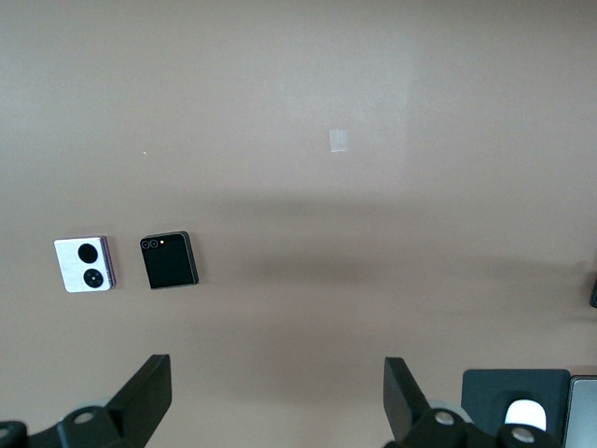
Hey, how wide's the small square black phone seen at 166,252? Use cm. 7.5
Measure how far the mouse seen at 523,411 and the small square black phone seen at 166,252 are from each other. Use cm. 60.1
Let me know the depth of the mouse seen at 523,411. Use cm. 55.6
